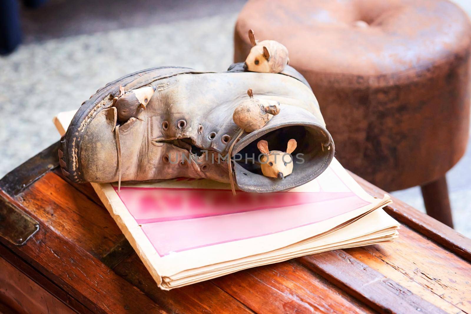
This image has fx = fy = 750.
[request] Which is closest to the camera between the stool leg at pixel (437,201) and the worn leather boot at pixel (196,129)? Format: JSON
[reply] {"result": "worn leather boot"}
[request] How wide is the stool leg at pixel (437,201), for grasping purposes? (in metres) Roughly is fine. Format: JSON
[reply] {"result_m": 0.04}
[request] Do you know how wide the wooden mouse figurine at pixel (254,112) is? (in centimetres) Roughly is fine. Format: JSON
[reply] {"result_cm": 4}
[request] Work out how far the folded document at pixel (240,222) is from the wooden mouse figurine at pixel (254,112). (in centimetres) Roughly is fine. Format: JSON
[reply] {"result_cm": 12}
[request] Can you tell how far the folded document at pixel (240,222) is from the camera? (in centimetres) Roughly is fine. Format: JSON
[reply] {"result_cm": 79}
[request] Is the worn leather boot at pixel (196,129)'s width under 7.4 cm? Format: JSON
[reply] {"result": false}
